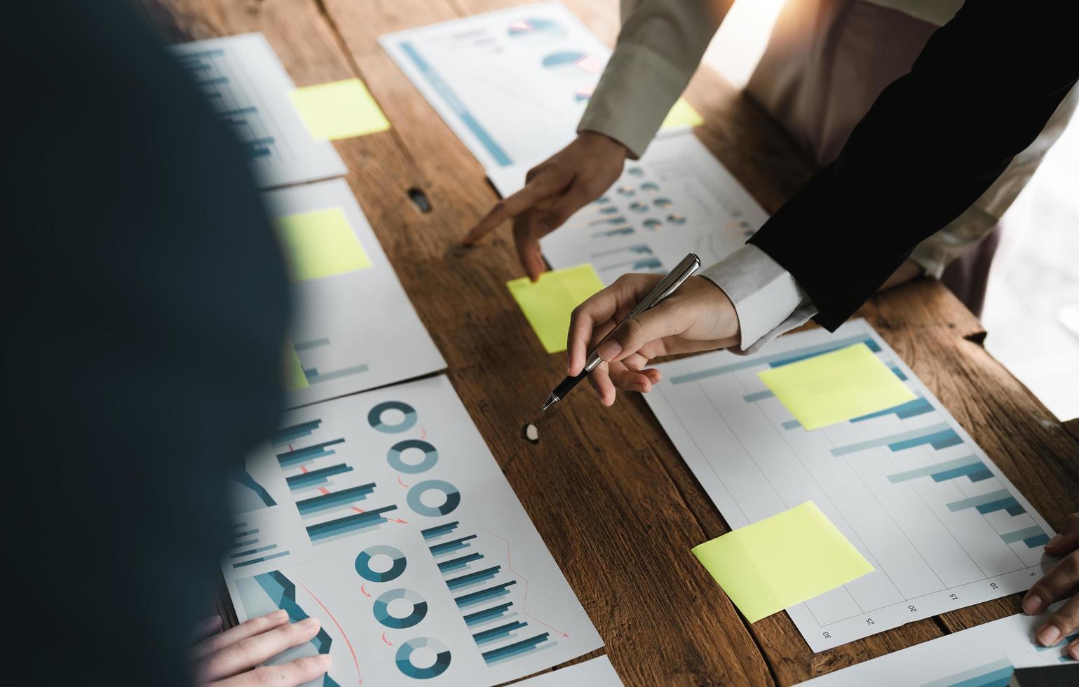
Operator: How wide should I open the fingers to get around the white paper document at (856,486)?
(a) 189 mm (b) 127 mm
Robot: a
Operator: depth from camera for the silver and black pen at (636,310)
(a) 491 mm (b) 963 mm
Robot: b
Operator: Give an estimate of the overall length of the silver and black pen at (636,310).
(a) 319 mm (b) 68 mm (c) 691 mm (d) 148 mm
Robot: d
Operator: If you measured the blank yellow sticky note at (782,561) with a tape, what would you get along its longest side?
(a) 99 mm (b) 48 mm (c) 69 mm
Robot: a
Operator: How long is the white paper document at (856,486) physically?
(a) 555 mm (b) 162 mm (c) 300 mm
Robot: c
